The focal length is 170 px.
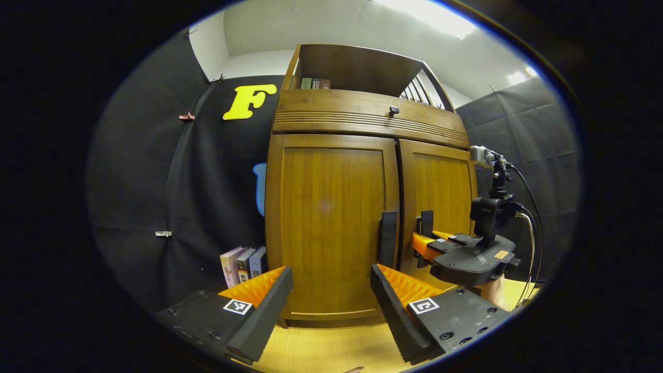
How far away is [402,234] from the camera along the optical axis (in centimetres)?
32.8

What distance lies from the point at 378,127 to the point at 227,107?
897 mm

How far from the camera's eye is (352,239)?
326 mm

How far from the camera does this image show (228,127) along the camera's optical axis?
2.384 feet

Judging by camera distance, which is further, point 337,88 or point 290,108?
point 337,88

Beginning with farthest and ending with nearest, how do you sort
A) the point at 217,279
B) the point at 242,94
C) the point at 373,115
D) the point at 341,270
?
the point at 242,94
the point at 217,279
the point at 373,115
the point at 341,270

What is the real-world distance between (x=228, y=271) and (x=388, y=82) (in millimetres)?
1161

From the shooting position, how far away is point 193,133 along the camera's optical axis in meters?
0.664

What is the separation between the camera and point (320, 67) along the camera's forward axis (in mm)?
594

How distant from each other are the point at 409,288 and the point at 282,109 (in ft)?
1.398

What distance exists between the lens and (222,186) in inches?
27.45

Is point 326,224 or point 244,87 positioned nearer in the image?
point 326,224

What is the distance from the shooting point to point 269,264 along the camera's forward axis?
0.297 m

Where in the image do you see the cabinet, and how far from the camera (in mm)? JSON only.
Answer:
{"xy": [362, 119], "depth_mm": 352}

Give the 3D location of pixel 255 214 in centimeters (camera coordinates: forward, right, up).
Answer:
(72.4, -35.2, -14.4)

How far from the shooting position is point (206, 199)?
66.6 centimetres

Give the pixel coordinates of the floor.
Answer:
[331,347]

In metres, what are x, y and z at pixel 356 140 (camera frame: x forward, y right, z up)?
(0.343, 0.059, 0.119)

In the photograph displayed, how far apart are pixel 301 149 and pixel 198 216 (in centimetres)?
72.6
